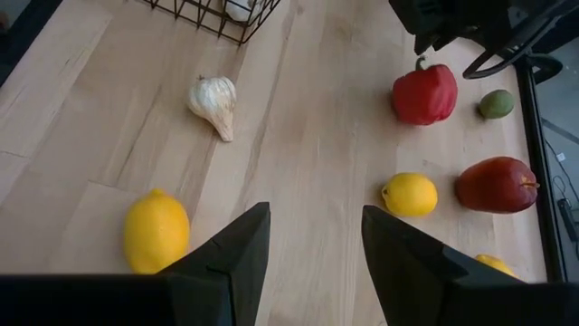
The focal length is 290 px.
Operator: Which of the spot at pixel [5, 109] and the spot at pixel [556, 71] is the camera farther from?
Robot: The spot at pixel [556, 71]
